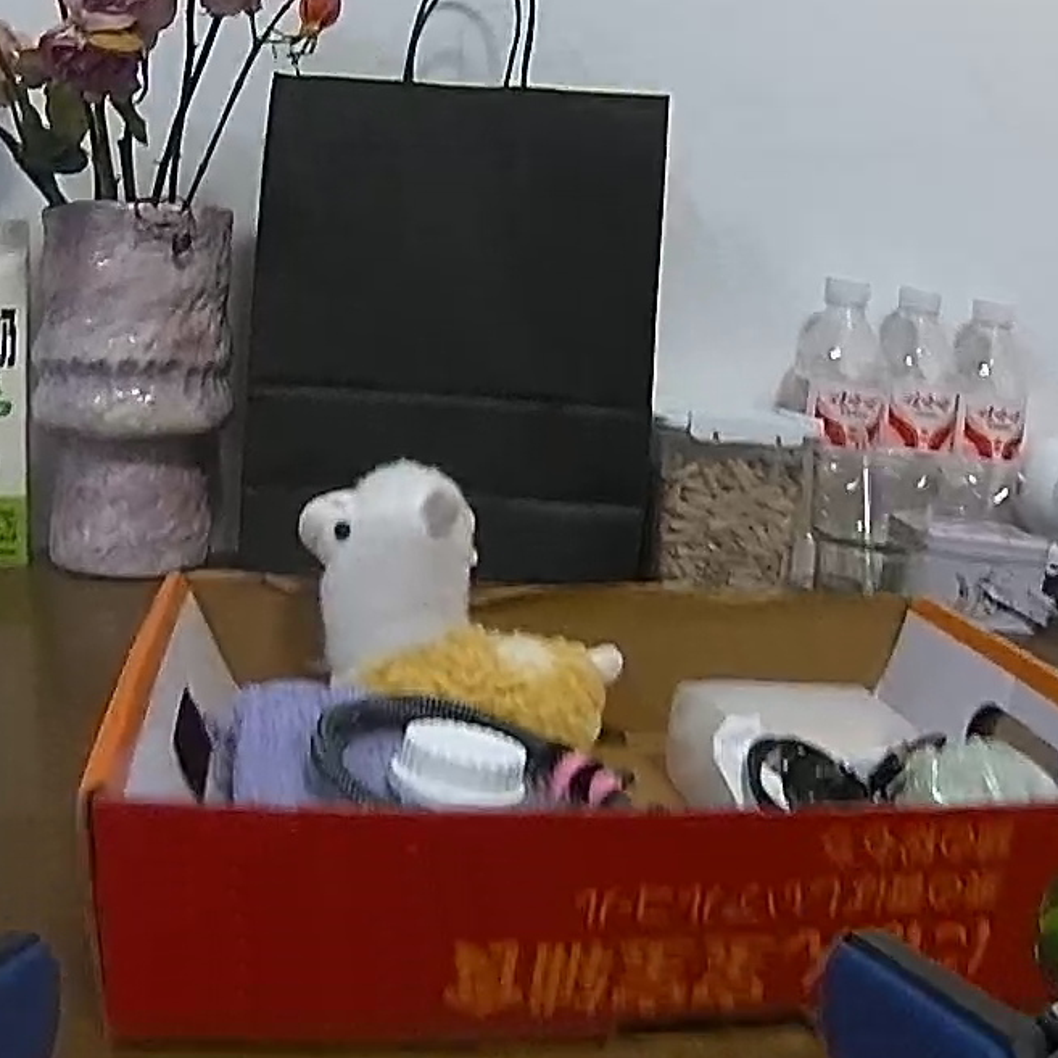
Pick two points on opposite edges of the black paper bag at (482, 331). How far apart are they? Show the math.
Physical size ~ 25.8 cm
Opposite edges: (244, 322), (656, 339)
Apparent size = sqrt((656 - 244)**2 + (339 - 322)**2) = 412 px
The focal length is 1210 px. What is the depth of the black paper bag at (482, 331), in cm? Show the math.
Distance = focal length * physical size / apparent size = 1210 * 25.8 / 412 = 75.8 cm
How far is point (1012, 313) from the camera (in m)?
0.821
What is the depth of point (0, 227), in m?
0.743
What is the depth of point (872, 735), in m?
0.437
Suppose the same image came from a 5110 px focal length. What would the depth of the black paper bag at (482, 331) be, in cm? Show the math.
Distance = focal length * physical size / apparent size = 5110 * 25.8 / 412 = 320.0 cm
